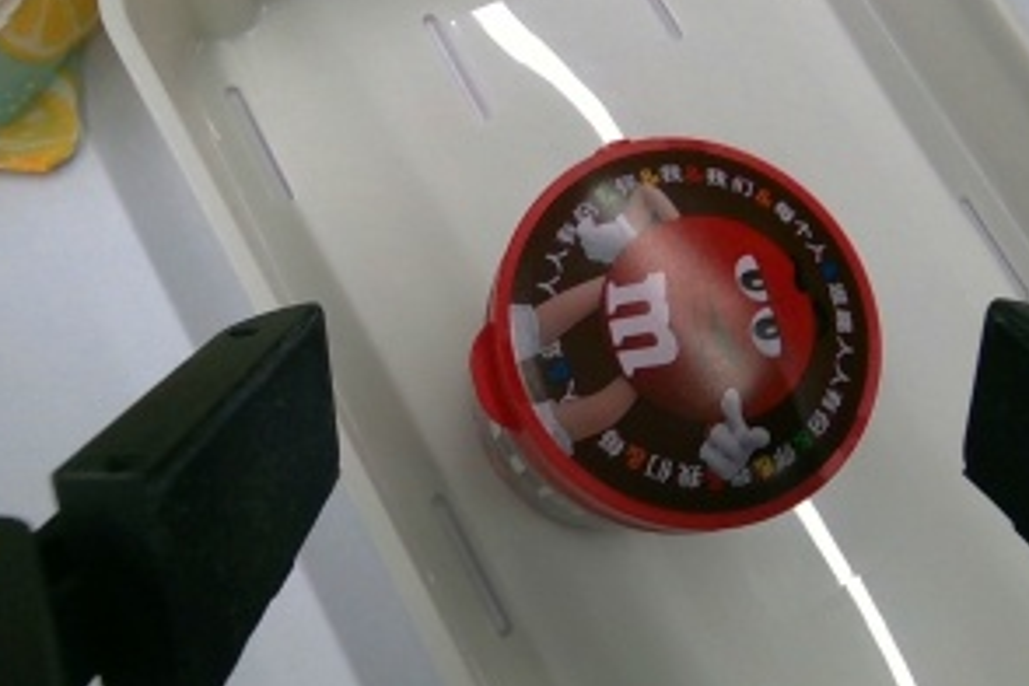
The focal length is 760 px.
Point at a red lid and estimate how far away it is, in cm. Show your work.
Position in the image: (673, 355)
Endpoints: (507, 250), (864, 428)
Apparent span = √((864 - 507)² + (428 - 250)²) = 399 px
Physical span ≈ 6.3 cm
Distance from the camera = focal length × physical span / apparent span = 760 × 6.3 / 399 = 12.0 cm
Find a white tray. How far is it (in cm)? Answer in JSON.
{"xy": [397, 29], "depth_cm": 20.6}
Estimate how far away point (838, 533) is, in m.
0.19
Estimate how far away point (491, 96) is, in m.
0.21
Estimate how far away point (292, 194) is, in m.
0.19
